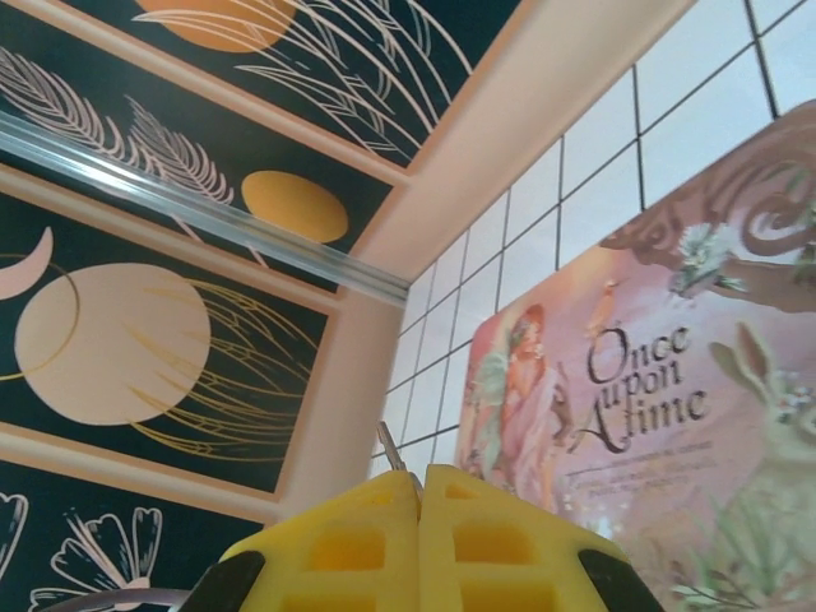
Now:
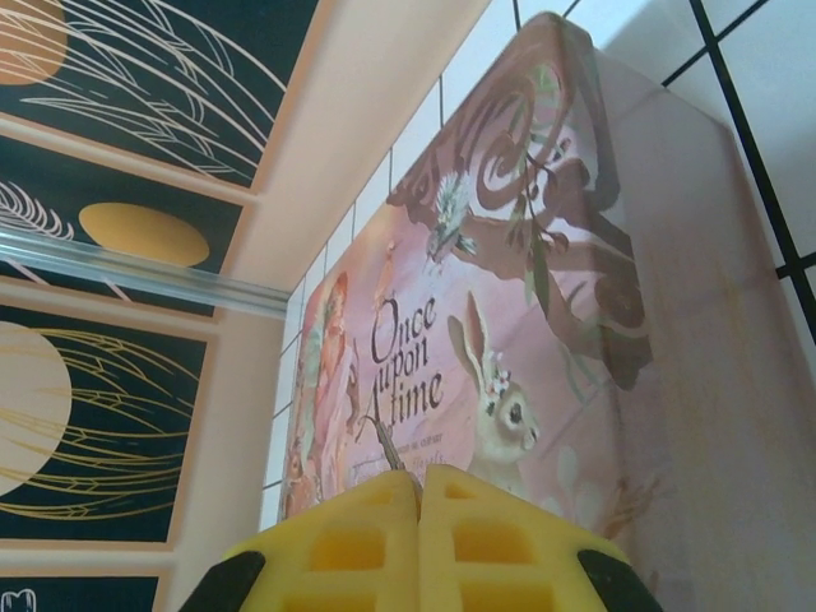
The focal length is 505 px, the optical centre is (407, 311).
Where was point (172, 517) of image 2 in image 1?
[281, 471]
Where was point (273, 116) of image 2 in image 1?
[451, 98]
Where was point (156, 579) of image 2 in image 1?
[261, 525]
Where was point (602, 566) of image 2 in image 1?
on the gripper
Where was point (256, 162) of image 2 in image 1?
[421, 143]
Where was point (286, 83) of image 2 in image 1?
[473, 67]
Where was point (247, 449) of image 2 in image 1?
[354, 421]
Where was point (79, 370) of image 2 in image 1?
[218, 321]
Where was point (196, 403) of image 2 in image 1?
[314, 370]
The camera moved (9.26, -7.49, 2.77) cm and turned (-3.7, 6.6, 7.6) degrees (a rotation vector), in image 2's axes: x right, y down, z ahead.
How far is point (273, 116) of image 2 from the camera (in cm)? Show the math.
Same point in image 1: (451, 98)
Lens distortion: small
Without the rotation = (451, 98) rotated by (3.7, -6.6, -7.6) degrees = (362, 58)
Shift in x = 362 - 273 = 89 px
Pixels from centre = 362 - 407 = -45 px
Depth = (focal length * move right - pixels from centre * move ahead) / shift = (505 * 9.26 - (-45) * 2.77) / 89 = (4676.3 - (-124.65)) / 89 = 4800.95 / 89 = 53.9 cm
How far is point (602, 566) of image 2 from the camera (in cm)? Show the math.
Same point in image 1: it moves with the camera, so can't triangulate
Depth: about 5.9 cm
